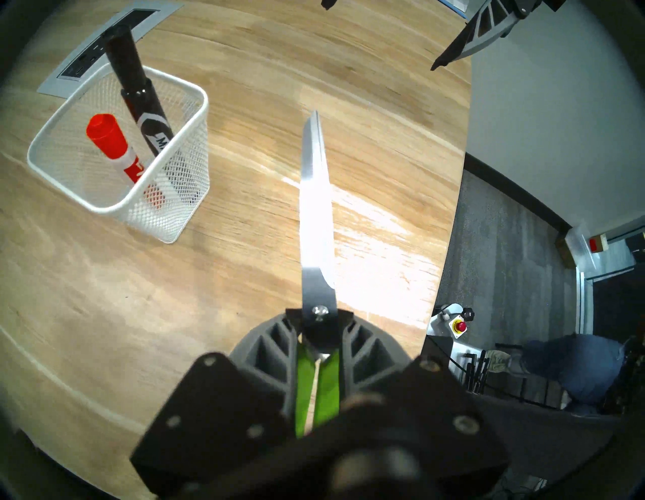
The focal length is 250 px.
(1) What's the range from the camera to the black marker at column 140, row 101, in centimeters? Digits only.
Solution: 11
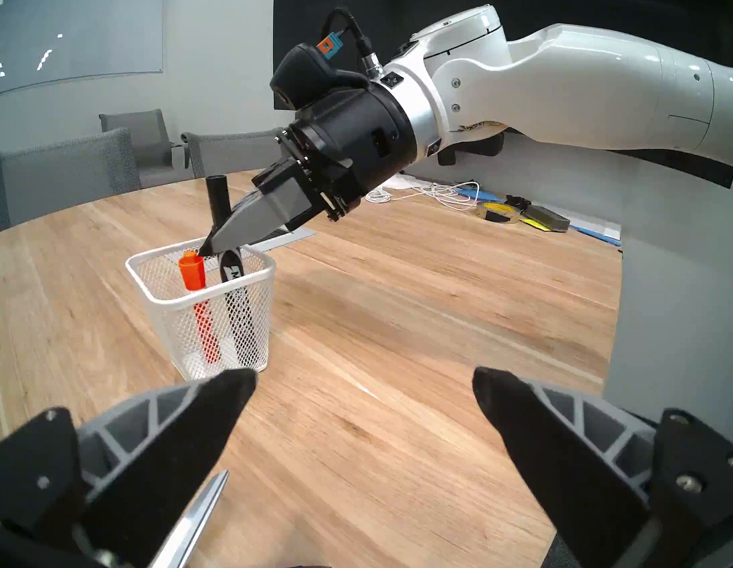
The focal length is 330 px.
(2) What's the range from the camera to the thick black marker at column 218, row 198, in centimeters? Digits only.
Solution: 22
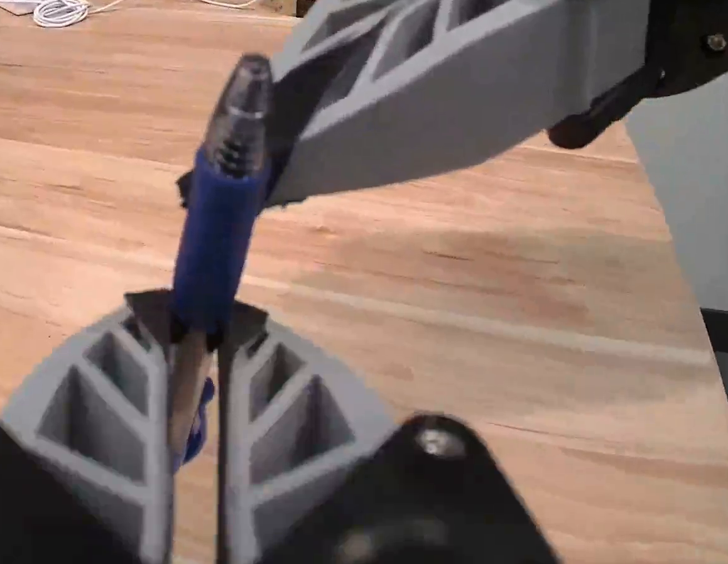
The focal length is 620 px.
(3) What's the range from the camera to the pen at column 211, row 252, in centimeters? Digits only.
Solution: 10
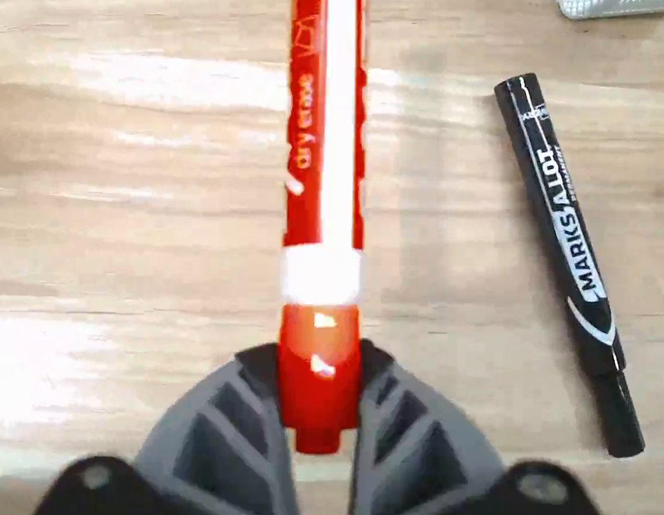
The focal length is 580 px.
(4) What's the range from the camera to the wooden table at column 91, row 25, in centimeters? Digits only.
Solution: 23
